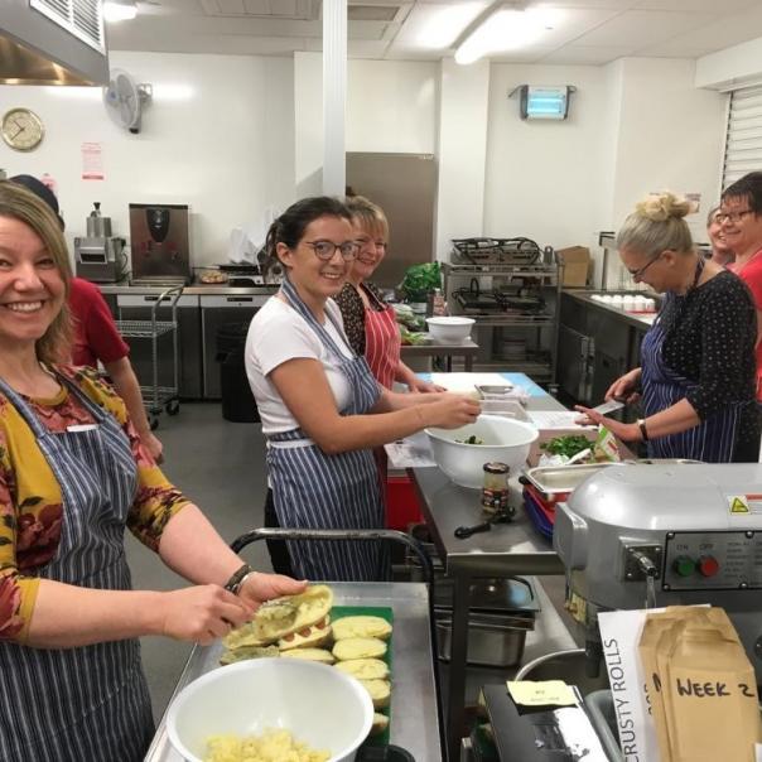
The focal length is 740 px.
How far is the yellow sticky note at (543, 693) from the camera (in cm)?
105.6
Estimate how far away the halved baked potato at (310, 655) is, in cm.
120.5
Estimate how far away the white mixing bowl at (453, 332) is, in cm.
401.2
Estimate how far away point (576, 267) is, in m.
6.168
